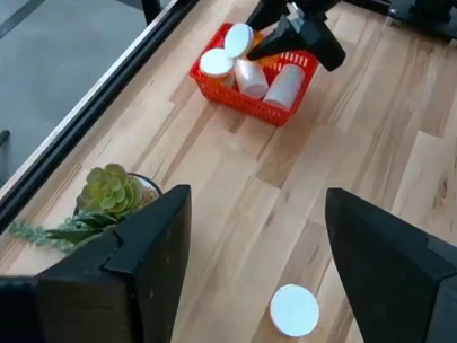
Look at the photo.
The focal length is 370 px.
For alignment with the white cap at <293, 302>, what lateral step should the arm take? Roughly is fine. 5 centimeters to the right
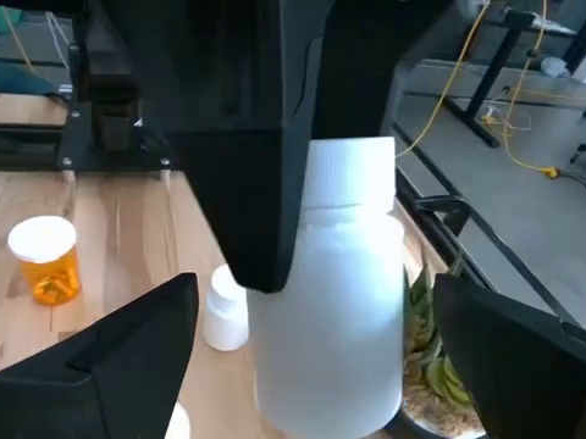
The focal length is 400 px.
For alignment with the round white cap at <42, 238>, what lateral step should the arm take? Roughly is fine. 20 centimeters to the left
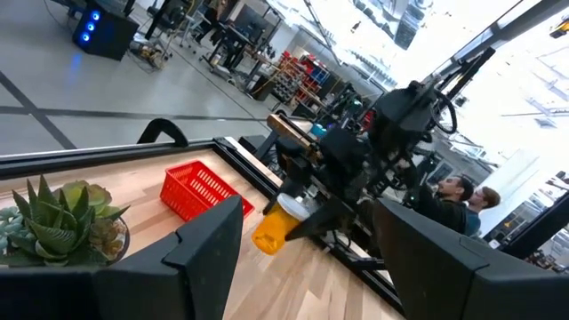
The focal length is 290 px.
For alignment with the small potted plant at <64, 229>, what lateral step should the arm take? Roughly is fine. 20 centimeters to the left
